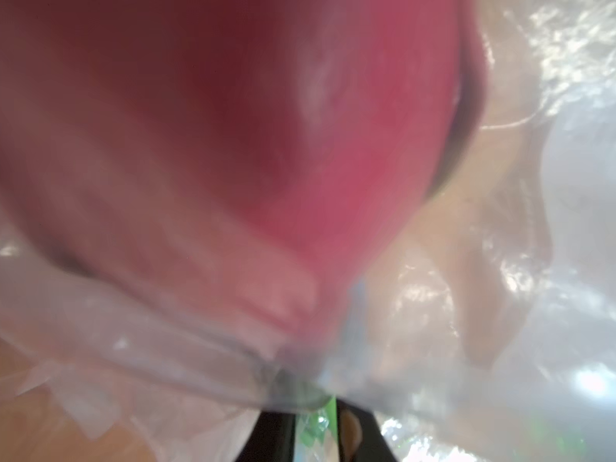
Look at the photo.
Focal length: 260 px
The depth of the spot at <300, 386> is 122 mm.
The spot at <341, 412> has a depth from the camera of 71 mm.
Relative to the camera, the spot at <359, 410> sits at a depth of 71 mm.
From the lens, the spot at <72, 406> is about 127 mm away.
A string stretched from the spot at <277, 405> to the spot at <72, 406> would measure 119 mm.
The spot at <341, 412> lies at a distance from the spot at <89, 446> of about 136 mm.
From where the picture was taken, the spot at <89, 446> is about 129 mm away.
